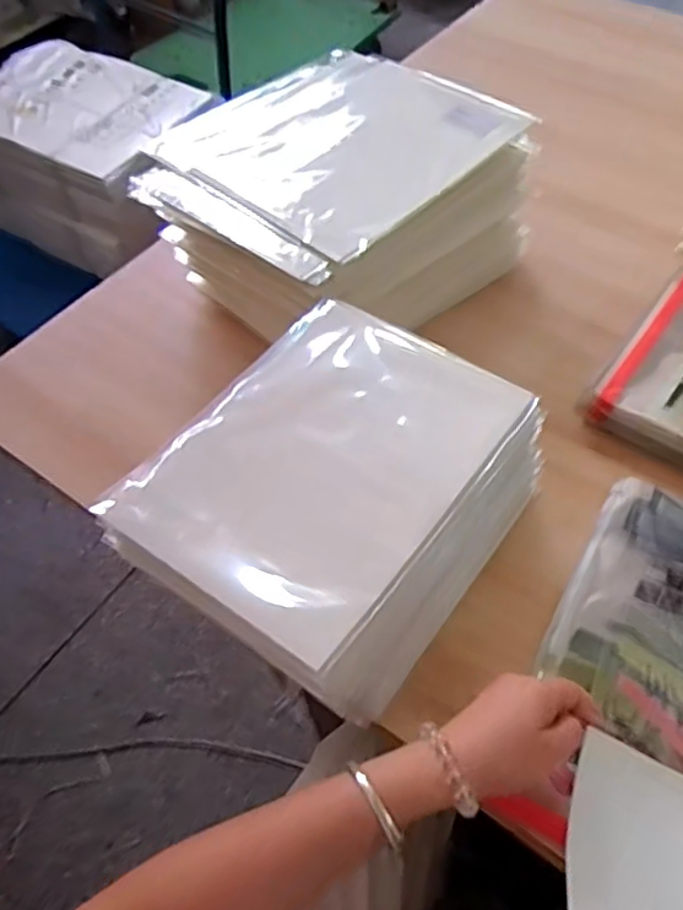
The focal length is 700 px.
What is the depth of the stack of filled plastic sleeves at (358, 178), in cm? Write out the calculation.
Endpoints: (129, 194), (521, 194)
True size: about 43.0 cm
Size in the image = 521 - 129 = 392 px
Depth = focal length * true size / size in the image = 700 * 43.0 / 392 = 76.8 cm
